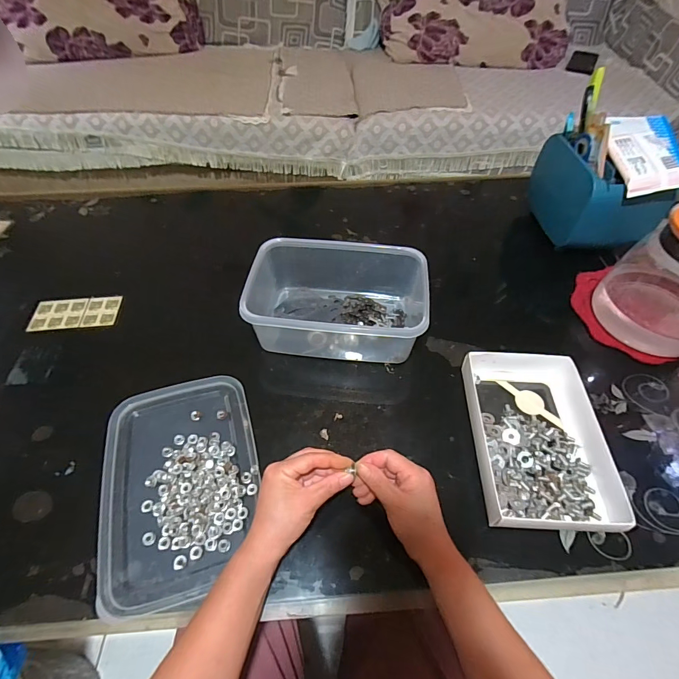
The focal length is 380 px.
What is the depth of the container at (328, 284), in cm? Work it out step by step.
Edge pixels: (240, 293), (429, 309)
Real size ≈ 28.2 cm
Apparent size = √((429 - 240)² + (309 - 293)²) = 190 px
Distance from the camera = focal length × real size / apparent size = 380 × 28.2 / 190 = 56.4 cm
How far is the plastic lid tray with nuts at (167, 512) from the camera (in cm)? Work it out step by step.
Edge pixels: (178, 384), (172, 610)
Real size ≈ 26.1 cm
Apparent size = √((178 - 172)² + (610 - 384)²) = 226 px
Distance from the camera = focal length × real size / apparent size = 380 × 26.1 / 226 = 43.9 cm
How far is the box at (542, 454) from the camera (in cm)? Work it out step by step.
Edge pixels: (548, 354), (548, 530)
Real size ≈ 21.3 cm
Apparent size = 530 - 354 = 176 px
Distance from the camera = focal length × real size / apparent size = 380 × 21.3 / 176 = 46.0 cm
